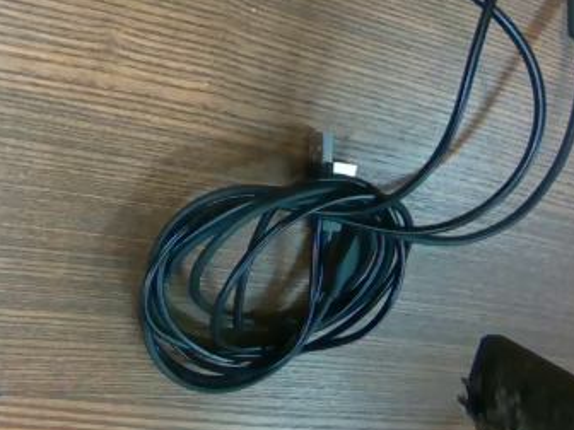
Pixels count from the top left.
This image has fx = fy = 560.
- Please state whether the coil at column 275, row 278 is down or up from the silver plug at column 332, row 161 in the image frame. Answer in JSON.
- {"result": "down"}
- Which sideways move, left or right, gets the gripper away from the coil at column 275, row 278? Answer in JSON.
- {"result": "left"}
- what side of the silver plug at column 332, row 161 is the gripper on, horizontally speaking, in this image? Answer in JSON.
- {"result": "left"}
